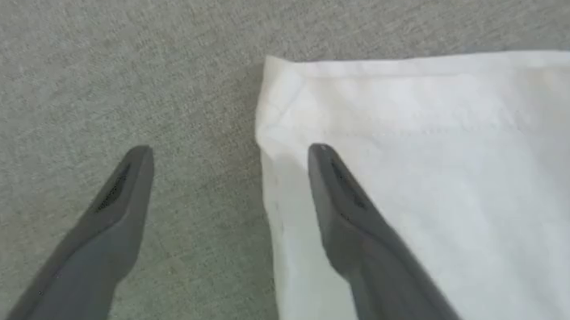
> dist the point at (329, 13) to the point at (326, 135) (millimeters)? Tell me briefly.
They're about 37 mm apart.
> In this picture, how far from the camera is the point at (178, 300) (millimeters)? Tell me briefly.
Around 125 mm.
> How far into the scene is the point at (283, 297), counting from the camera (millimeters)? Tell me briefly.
123 mm.
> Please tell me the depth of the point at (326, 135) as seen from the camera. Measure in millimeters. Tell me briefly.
123 mm.
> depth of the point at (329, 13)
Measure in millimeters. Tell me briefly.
About 121 mm from the camera.
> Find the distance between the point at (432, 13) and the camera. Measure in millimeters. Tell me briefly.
122 mm, roughly.
